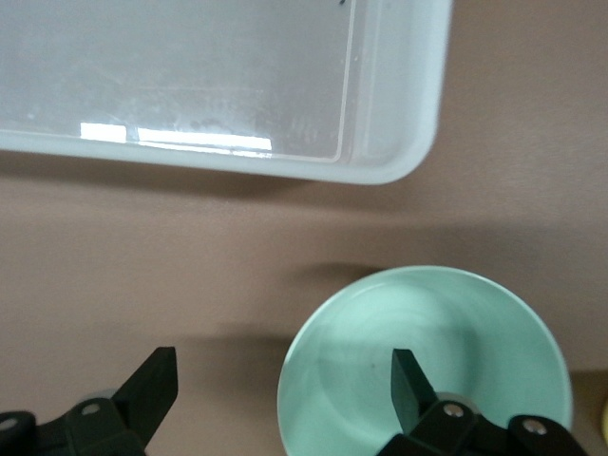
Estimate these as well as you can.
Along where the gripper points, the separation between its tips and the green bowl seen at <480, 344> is 2.4 cm.
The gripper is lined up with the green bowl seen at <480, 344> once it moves 9.9 cm right and 0.2 cm up.
